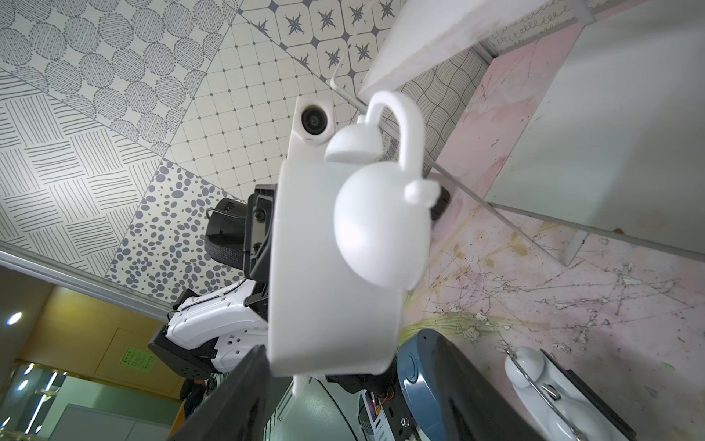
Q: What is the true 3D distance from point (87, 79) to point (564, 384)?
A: 87.2 cm.
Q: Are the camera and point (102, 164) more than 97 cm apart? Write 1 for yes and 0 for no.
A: 0
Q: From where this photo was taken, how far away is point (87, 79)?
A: 50.6 cm.
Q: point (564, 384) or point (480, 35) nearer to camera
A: Point (480, 35).
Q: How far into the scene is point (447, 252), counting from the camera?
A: 50.3 cm.
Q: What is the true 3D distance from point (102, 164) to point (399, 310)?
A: 74.1 cm.
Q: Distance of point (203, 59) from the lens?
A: 54.9 cm.
